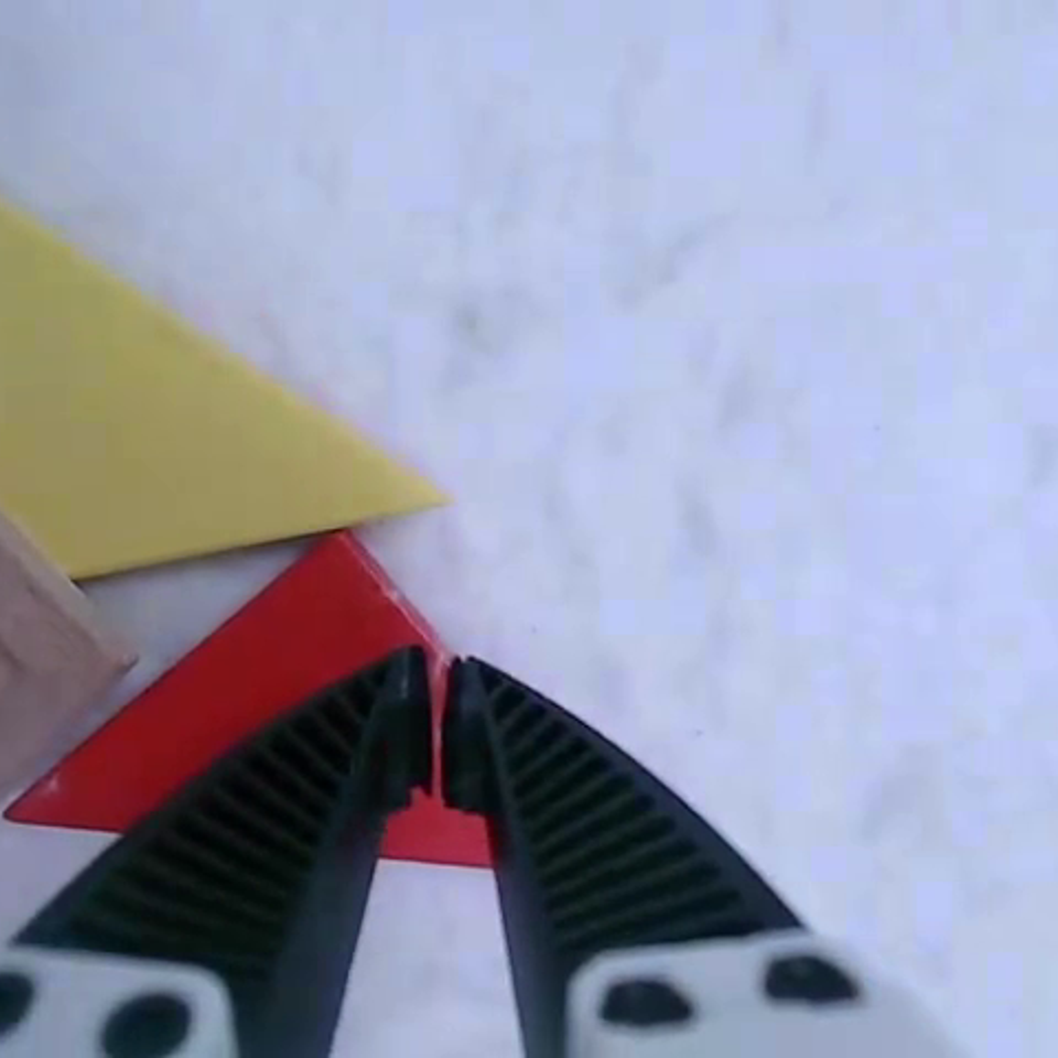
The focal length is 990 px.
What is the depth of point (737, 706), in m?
0.156
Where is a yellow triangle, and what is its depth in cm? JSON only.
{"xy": [137, 446], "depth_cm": 15.2}
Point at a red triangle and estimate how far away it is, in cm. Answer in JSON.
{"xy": [333, 616], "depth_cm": 15.1}
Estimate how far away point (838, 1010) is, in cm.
7.4
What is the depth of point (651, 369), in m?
0.155
